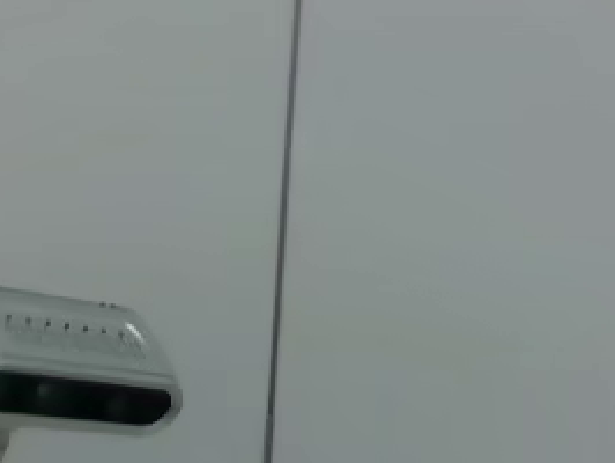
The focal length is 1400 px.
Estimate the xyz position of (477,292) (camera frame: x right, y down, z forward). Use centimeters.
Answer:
(10.2, 3.7, 84.9)

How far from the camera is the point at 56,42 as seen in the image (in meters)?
0.788

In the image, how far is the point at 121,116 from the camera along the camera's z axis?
0.798m

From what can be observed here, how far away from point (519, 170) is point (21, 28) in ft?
0.985

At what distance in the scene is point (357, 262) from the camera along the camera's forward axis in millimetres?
833

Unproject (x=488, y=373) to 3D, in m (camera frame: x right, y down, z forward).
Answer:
(0.111, 0.087, 0.856)

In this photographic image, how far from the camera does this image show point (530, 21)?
0.837 m

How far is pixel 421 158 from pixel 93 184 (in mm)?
193

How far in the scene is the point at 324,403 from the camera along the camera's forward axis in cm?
84.0

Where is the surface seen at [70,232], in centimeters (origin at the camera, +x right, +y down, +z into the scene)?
(-13.6, 0.0, 80.0)

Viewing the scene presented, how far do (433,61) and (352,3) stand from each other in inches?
2.29

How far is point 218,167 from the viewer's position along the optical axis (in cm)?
81.1

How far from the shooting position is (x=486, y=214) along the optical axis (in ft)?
2.771

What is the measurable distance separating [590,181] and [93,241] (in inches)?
11.76

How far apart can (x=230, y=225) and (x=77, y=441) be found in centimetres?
15.6

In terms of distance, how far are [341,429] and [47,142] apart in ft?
0.801

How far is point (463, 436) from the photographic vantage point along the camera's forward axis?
858 millimetres

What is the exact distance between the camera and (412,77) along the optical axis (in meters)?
0.827
